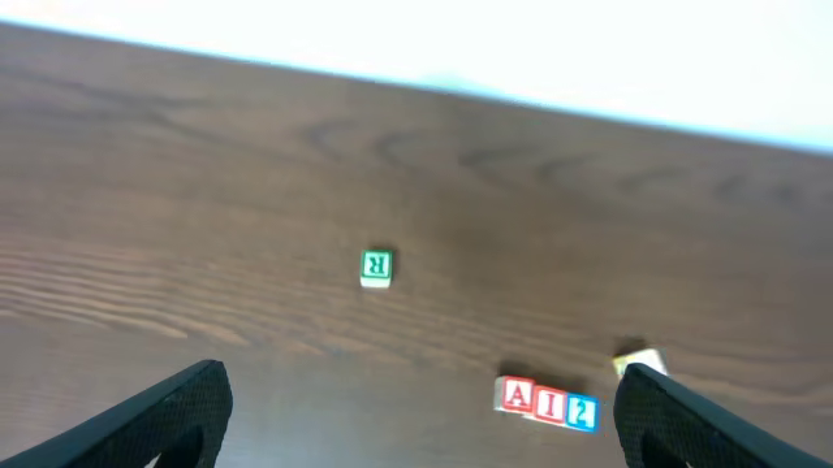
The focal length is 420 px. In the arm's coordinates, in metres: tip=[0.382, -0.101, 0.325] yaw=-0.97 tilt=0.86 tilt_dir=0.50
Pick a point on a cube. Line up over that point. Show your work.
Cube: pixel (378, 259)
Going straight down, the gripper lands at: (373, 405)
Offset right in the picture ≈ -0.003 m
Offset up in the picture ≈ 0.138 m
Picture right, in the arm's axes = (cos(yaw), sin(yaw)) = (cos(-0.97), sin(-0.97)) = (0.565, -0.825)
Picture up, in the arm's axes = (-sin(yaw), cos(yaw)) = (0.825, 0.565)
Move = offset right × picture right + offset up × picture up = -0.003 × (0.565, -0.825) + 0.138 × (0.825, 0.565) = (0.112, 0.080) m
New position = tip + move = (0.382, -0.101) + (0.112, 0.080) = (0.494, -0.021) m
Length of the move = √(0.112² + 0.080²) = 0.138 m
Lined up already (within 0.02 m)? 0.138 ≥ 0.02, so no
